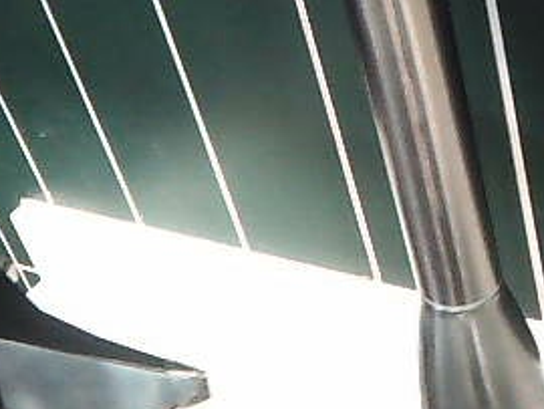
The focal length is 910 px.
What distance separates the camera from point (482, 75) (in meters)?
0.31

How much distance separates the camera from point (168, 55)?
40.4 cm

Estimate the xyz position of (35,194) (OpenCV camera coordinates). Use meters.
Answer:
(-0.143, -0.006, 0.554)

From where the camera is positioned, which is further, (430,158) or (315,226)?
(315,226)

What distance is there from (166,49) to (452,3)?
0.15 meters

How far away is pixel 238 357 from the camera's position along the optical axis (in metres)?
0.47

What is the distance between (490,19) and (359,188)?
103mm

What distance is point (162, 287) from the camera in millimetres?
496

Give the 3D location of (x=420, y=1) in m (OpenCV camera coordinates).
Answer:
(0.034, -0.047, 0.207)

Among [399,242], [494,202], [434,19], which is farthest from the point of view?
[399,242]

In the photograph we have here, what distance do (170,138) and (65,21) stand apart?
75mm

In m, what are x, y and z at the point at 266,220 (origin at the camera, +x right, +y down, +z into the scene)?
(-0.002, 0.007, 0.429)

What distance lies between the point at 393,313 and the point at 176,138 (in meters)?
0.13

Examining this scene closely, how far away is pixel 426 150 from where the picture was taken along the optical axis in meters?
0.23

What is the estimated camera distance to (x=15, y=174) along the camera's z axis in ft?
1.81

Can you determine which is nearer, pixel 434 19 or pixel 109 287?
pixel 434 19

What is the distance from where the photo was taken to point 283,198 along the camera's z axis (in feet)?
1.35

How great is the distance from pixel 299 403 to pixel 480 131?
179 millimetres

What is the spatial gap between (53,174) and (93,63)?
0.11 meters

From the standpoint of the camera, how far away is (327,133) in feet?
1.21

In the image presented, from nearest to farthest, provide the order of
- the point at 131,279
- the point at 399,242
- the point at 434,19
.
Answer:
1. the point at 434,19
2. the point at 399,242
3. the point at 131,279

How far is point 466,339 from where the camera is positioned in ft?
0.86

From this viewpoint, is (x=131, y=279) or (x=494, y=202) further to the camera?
(x=131, y=279)
